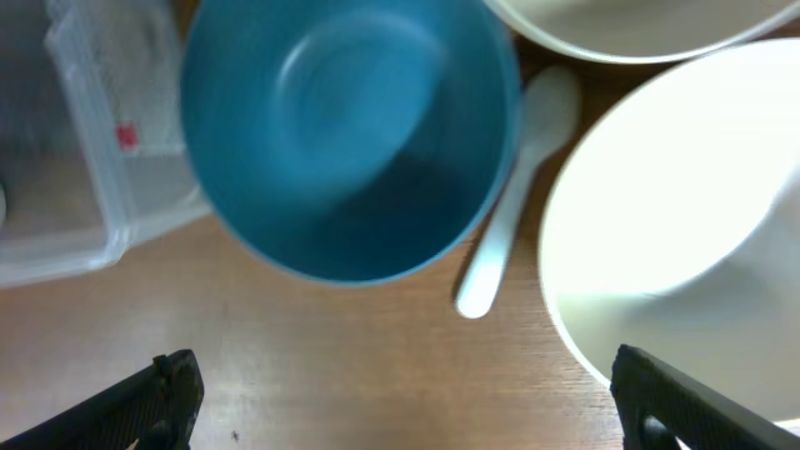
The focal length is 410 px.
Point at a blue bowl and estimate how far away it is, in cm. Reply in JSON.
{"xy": [351, 94], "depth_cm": 24.9}
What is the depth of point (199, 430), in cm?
34.1
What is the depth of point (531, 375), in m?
0.267
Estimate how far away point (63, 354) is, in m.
0.359
